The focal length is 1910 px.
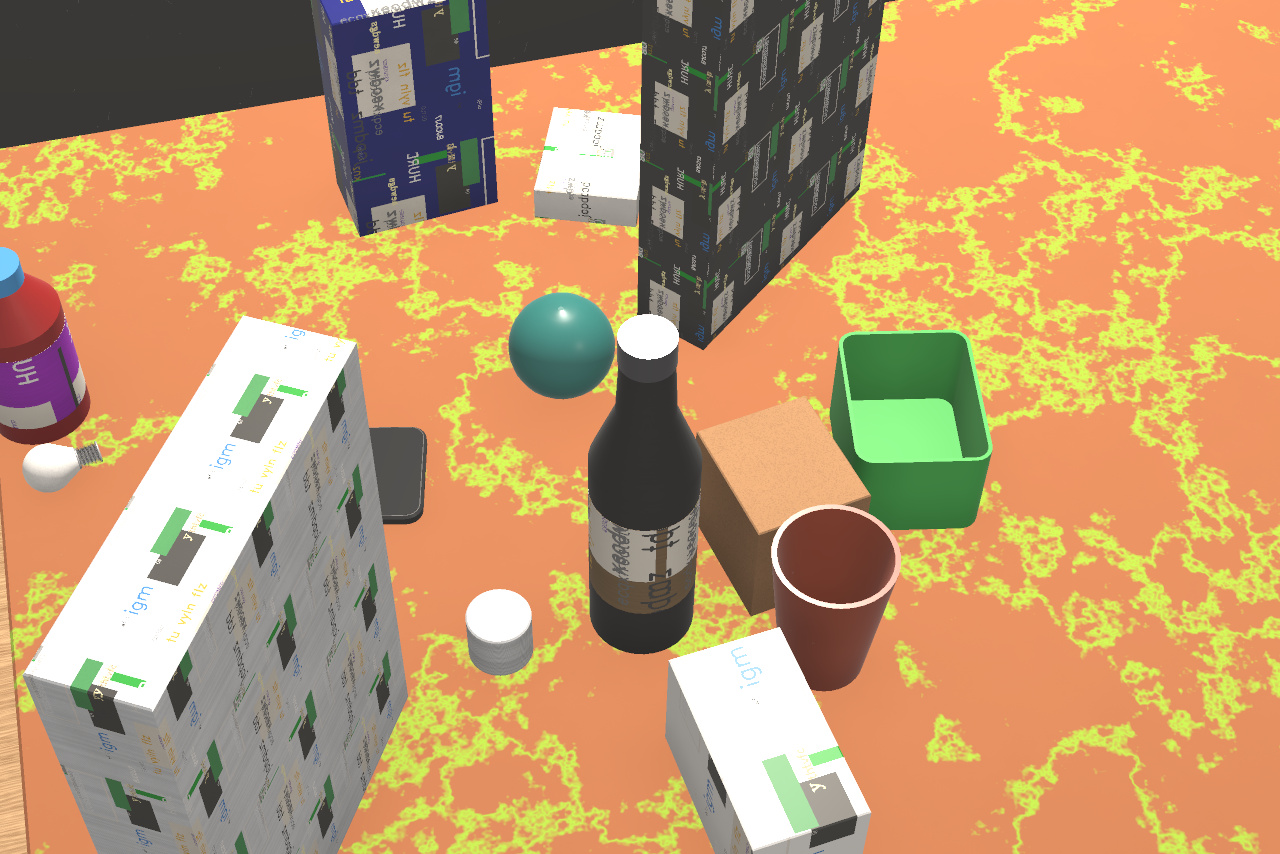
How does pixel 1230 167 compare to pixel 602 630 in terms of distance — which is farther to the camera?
pixel 1230 167

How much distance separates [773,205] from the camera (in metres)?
1.218

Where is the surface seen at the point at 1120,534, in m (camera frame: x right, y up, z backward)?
(0.288, -0.064, -1.142)

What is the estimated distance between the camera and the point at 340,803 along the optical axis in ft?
3.221

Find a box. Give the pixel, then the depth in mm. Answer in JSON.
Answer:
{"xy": [767, 488], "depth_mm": 1060}

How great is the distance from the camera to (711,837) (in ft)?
3.275

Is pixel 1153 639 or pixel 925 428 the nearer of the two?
pixel 1153 639

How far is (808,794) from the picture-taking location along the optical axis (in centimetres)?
93.7

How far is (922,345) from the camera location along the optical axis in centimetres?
116.8

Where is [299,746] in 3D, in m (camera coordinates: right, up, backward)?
(-0.160, -0.150, -0.896)

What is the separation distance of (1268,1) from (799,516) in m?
0.718

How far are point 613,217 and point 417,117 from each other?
0.153 meters

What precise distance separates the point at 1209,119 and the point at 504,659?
2.267 ft

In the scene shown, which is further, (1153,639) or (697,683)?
(1153,639)

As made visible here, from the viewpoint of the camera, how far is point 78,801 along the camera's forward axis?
79.9 cm

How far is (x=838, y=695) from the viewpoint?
1.066m

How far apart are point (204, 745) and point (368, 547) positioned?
0.172 meters

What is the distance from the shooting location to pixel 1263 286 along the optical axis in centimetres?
128.0
